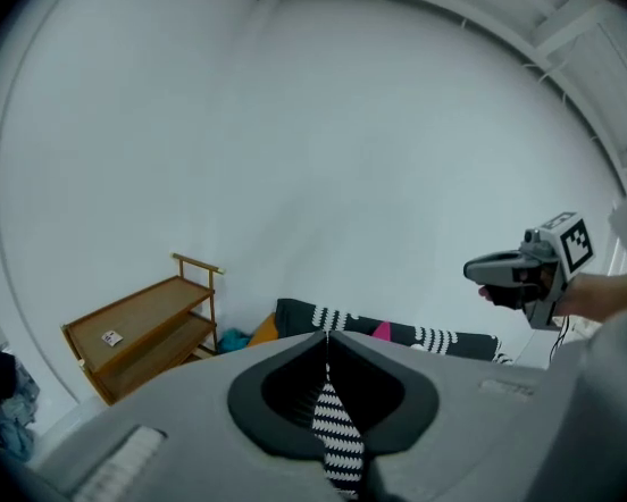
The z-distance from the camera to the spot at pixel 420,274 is 82.7 centimeters.
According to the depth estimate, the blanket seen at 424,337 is 85.5 centimeters from the camera.
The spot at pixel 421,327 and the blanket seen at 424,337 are 6.8 centimeters apart.
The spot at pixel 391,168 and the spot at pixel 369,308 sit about 76.6 centimeters from each other.
